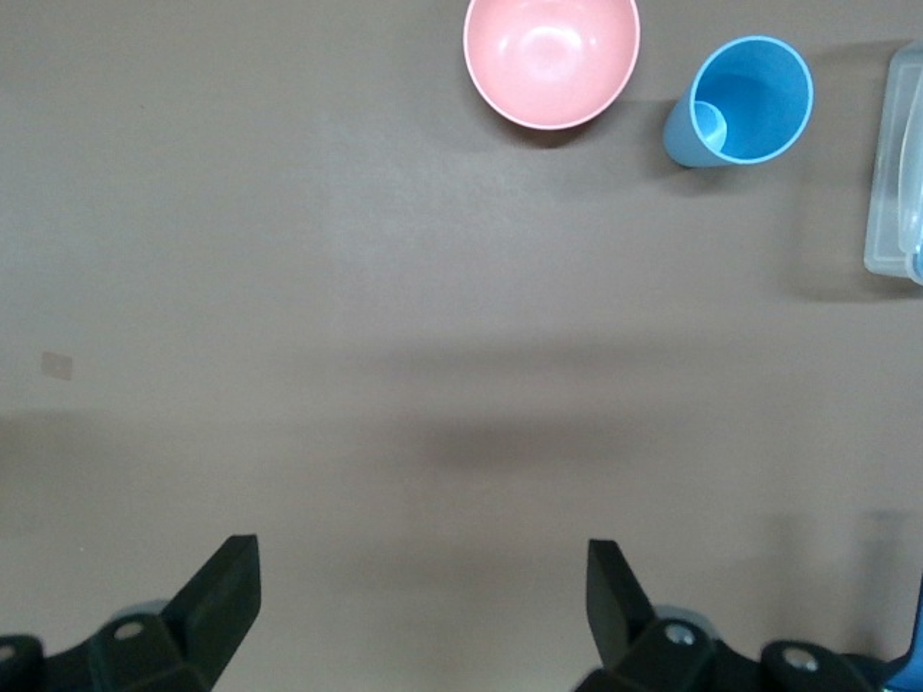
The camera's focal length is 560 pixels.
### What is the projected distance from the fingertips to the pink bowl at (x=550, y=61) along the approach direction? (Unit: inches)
Still 13.2in.

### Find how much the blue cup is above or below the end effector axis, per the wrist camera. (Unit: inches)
Just 8.6in up.

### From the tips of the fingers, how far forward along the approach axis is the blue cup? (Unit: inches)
Something like 12.0in.

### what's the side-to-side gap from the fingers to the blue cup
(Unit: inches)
9.4in right or so.

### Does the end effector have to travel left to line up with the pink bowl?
no

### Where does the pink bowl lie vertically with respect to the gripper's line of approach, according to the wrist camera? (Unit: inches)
You need 10.4in up.

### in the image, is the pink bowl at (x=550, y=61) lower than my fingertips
No.

